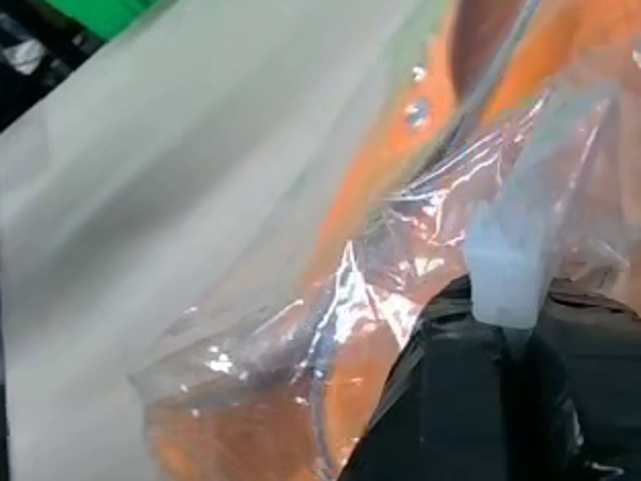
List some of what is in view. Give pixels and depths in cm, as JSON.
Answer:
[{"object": "bag", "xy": [498, 252], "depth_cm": 7.7}]

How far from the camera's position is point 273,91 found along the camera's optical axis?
0.401 meters

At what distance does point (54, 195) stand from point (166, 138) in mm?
90

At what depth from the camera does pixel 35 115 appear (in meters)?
0.581

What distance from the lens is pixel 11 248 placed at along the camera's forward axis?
0.476 meters

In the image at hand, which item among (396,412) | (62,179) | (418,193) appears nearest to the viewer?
(396,412)

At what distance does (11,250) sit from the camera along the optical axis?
474 mm

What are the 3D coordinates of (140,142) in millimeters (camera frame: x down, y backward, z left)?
(-54, -461, 97)

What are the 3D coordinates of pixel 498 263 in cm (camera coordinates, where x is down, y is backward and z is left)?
(0.2, -7.7, -1.7)

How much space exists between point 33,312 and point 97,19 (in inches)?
9.25

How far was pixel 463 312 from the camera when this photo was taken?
0.081 m

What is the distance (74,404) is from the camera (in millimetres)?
347

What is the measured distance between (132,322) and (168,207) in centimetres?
6.4

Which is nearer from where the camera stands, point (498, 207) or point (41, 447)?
point (498, 207)

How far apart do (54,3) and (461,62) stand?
424 mm

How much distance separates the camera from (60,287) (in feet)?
1.357

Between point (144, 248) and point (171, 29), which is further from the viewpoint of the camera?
point (171, 29)

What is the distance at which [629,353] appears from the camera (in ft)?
0.223
